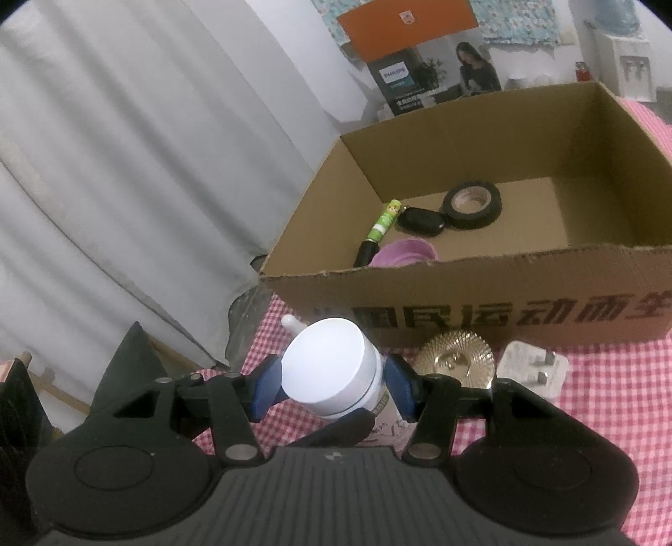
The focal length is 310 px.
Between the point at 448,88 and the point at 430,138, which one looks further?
the point at 448,88

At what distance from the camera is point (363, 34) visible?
767 mm

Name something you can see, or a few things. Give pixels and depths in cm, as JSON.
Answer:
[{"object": "white plug adapter", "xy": [531, 368], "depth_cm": 15.0}, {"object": "black fob", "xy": [420, 221], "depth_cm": 31.3}, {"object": "gold ridged disc", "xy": [458, 357], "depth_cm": 18.3}, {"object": "tape roll", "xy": [473, 204], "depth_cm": 29.5}, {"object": "green tube", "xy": [384, 219], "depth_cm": 34.3}, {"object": "box", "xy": [504, 290], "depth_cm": 15.4}]

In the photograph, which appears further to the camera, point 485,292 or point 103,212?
point 103,212

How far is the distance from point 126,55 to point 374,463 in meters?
1.336

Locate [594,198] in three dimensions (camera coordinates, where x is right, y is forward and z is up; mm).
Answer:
(259, 223, 88)

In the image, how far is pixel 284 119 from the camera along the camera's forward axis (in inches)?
51.29

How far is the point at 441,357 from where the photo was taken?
0.622ft

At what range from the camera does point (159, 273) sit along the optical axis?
0.952m

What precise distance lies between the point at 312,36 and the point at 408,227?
142.4 centimetres

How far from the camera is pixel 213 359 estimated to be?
108.2 cm

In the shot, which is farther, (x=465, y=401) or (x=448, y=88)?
(x=448, y=88)

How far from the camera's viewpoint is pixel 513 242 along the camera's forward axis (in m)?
0.253

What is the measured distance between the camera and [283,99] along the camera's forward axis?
47.76 inches

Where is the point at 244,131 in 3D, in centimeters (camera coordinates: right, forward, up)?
(-37.8, 116.0, 64.6)

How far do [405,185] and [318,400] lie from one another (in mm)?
303

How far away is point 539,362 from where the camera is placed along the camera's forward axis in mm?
149

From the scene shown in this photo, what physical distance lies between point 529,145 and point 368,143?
17.7cm
